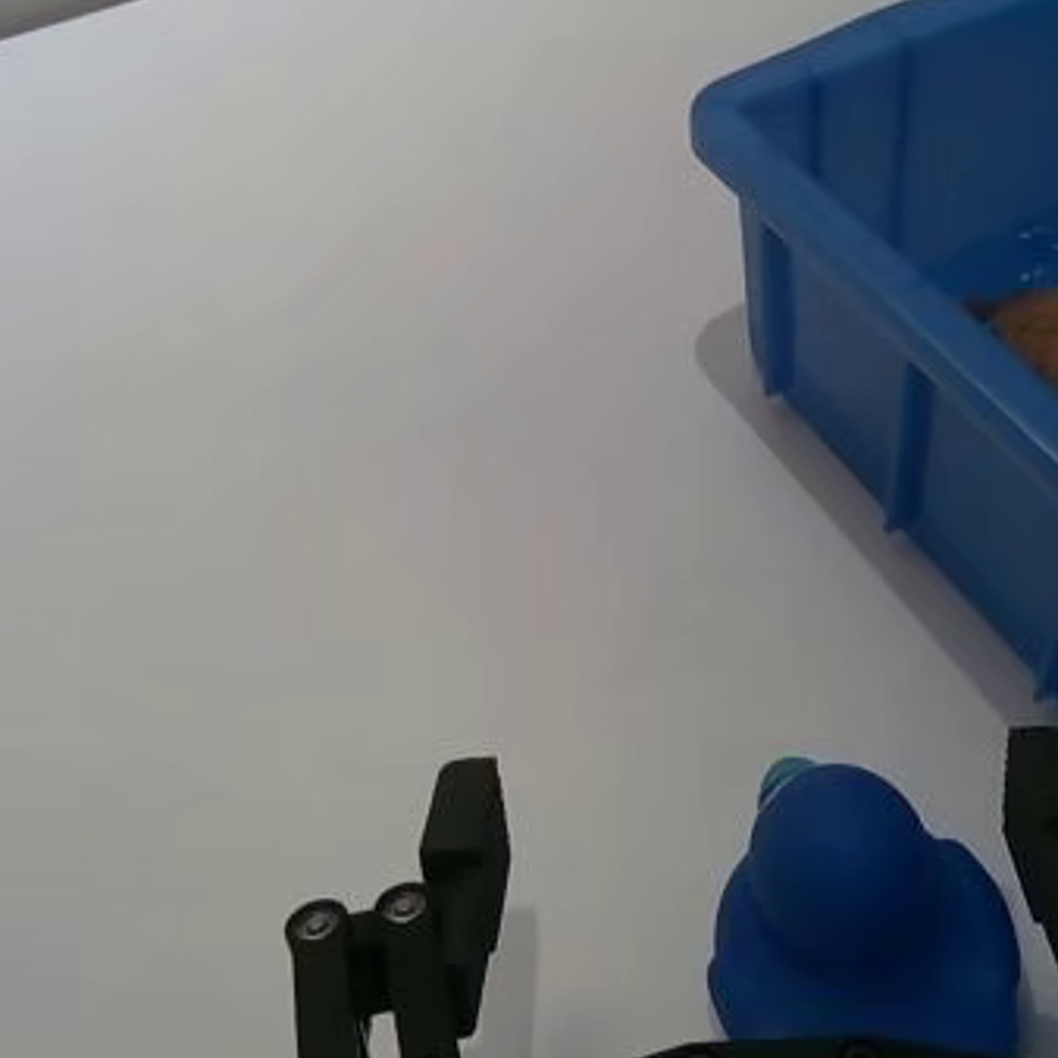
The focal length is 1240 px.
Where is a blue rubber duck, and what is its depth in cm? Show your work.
Position in the image: (862, 921)
Edge pixels: (720, 894), (1011, 917)
Span in pixels = sqrt((1011 - 720)^2 + (917 - 894)^2) = 292 px
Physical span ≈ 4.0 cm
Depth = focal length * physical span / span in pixels = 1240 * 4.0 / 292 = 17.0 cm
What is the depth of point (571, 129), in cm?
35.4
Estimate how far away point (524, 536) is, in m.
0.259
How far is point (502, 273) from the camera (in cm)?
31.3
